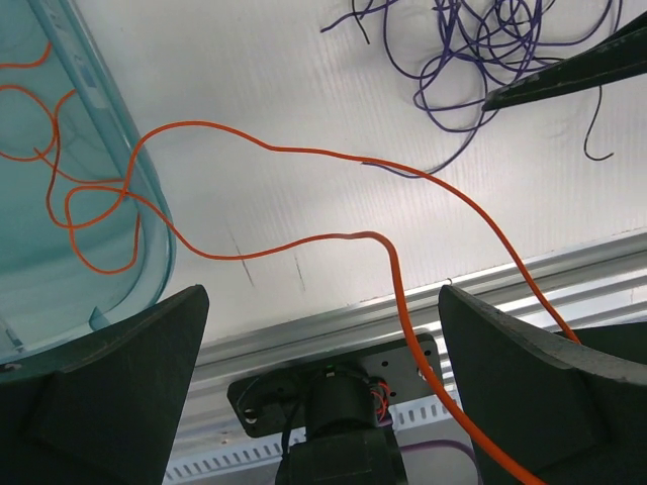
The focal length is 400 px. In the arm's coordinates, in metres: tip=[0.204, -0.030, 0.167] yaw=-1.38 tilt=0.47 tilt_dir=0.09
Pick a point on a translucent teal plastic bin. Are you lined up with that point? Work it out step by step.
Translucent teal plastic bin: pixel (55, 300)
Going straight down, the gripper lands at: (313, 183)
Error right in the image ≈ -0.215 m
Error up in the image ≈ -0.094 m
Image right, in the arm's axes = (cos(yaw), sin(yaw)) = (cos(-1.38), sin(-1.38)) = (0.190, -0.982)
Image up, in the arm's axes = (-sin(yaw), cos(yaw)) = (0.982, 0.190)
Move = error right * image right + error up * image up = -0.215 * (0.190, -0.982) + (-0.094) * (0.982, 0.190) = (-0.133, 0.193) m
Target = tip + move = (0.204, -0.030) + (-0.133, 0.193) = (0.071, 0.163) m
Distance to move = sqrt((-0.133)^2 + 0.193^2) = 0.234 m
Lined up (within 0.02 m)? 0.234 >= 0.02, so no
